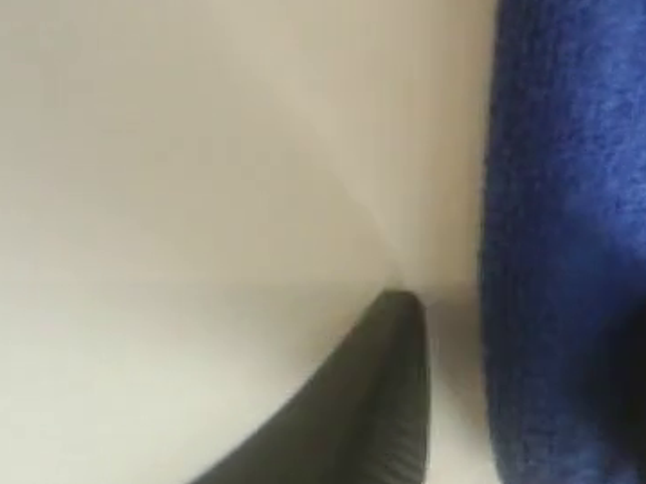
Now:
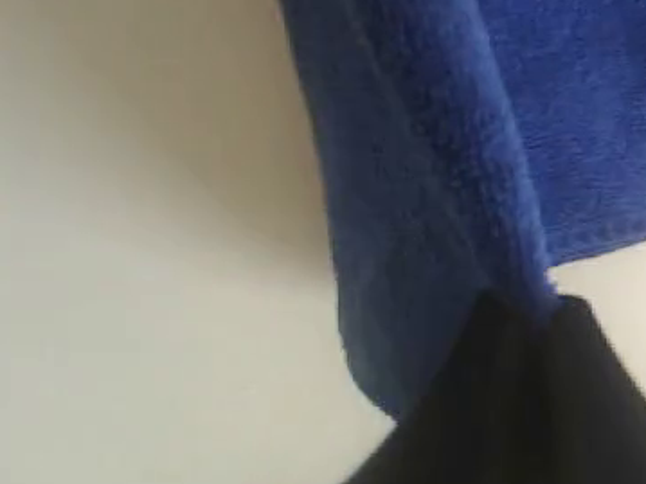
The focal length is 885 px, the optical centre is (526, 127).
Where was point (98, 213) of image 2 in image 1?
out of view
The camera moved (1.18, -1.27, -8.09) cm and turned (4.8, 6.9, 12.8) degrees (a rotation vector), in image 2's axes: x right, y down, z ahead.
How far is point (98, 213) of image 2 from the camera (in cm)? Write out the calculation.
In image 1: out of view, so can't triangulate
Depth by eye ≈ 17.3 cm
